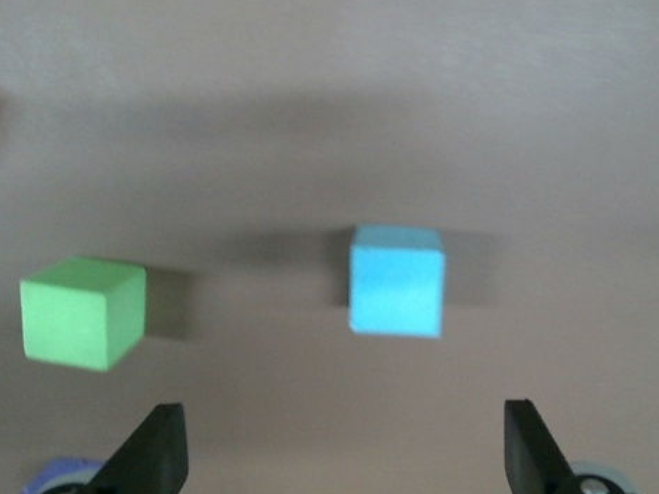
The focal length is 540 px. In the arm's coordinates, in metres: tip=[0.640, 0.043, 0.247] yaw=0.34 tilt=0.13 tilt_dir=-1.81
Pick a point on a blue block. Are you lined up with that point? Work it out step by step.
Blue block: pixel (396, 260)
Going straight down, the gripper lands at: (388, 215)
Offset right in the image ≈ 0.008 m
Offset up in the image ≈ -0.016 m
Image right, in the arm's axes = (cos(yaw), sin(yaw)) = (cos(0.34), sin(0.34)) = (0.943, 0.333)
Image up, in the arm's axes = (-sin(yaw), cos(yaw)) = (-0.333, 0.943)
Move = offset right * image right + offset up * image up = 0.008 * (0.943, 0.333) + (-0.016) * (-0.333, 0.943) = (0.013, -0.012) m
New position = tip + move = (0.640, 0.043) + (0.013, -0.012) = (0.653, 0.031) m
Distance to move = sqrt(0.013^2 + (-0.012)^2) = 0.018 m
Lined up (within 0.02 m)? 0.018 < 0.02, so yes
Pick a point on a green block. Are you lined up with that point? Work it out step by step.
Green block: pixel (81, 305)
Going straight down, the gripper lands at: (388, 215)
Offset right in the image ≈ -0.209 m
Offset up in the image ≈ -0.050 m
Image right, in the arm's axes = (cos(yaw), sin(yaw)) = (cos(0.34), sin(0.34)) = (0.943, 0.333)
Image up, in the arm's axes = (-sin(yaw), cos(yaw)) = (-0.333, 0.943)
Move = offset right * image right + offset up * image up = -0.209 * (0.943, 0.333) + (-0.050) * (-0.333, 0.943) = (-0.180, -0.117) m
New position = tip + move = (0.640, 0.043) + (-0.180, -0.117) = (0.460, -0.074) m
Distance to move = sqrt((-0.180)^2 + (-0.117)^2) = 0.215 m
Lined up (within 0.02 m)? 0.215 >= 0.02, so no
